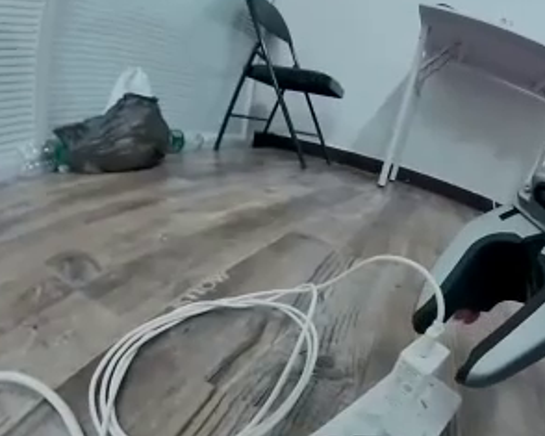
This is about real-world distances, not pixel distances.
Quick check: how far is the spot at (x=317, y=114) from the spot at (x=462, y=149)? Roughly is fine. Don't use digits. Nine hundred one millimetres.
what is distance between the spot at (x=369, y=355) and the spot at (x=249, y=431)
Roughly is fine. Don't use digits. One hundred thirty-nine millimetres.
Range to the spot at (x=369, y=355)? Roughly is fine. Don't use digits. Two hundred thirty-three millimetres.
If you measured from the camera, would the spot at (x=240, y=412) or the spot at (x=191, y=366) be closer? The spot at (x=240, y=412).
